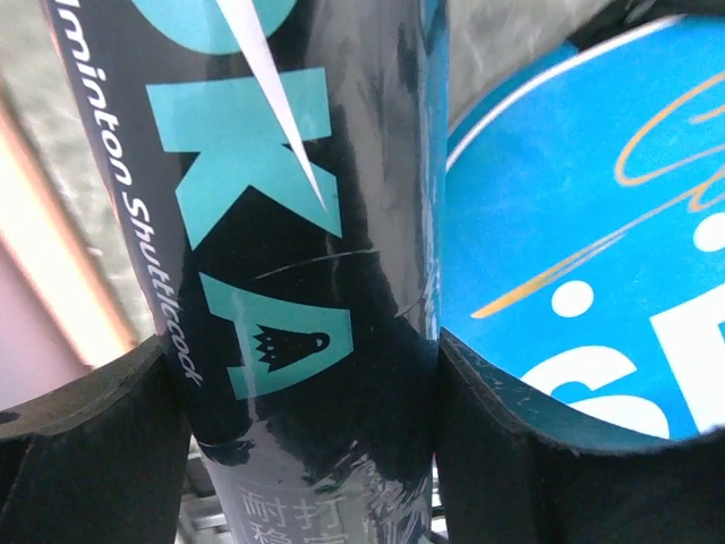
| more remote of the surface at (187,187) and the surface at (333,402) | The surface at (333,402). |
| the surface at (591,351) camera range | 26.9 centimetres. |
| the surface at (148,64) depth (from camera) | 6.6 centimetres. |
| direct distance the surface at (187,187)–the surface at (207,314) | 2.4 centimetres. |
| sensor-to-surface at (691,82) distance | 22.0 centimetres. |
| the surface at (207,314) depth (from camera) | 8.7 centimetres. |
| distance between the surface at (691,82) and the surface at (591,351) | 13.7 centimetres. |
